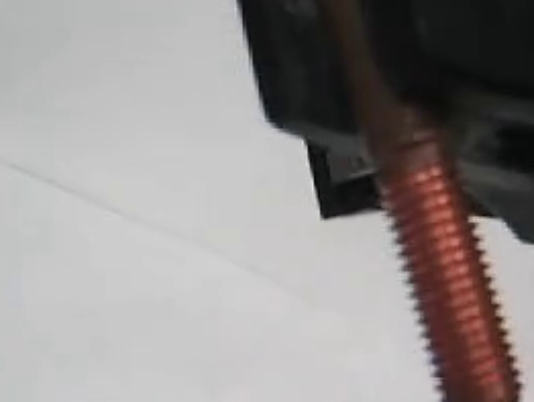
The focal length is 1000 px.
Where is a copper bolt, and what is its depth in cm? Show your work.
Location: (406, 137)
Edge pixels: (367, 146), (439, 123)
Size in pixels = sqrt((439 - 367)^2 + (146 - 123)^2) = 76 px
True size ≈ 1.0 cm
Distance from the camera = focal length * true size / size in pixels = 1000 * 1.0 / 76 = 13.2 cm
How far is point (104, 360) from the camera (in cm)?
57.0
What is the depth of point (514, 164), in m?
0.15
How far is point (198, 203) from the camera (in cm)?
67.1
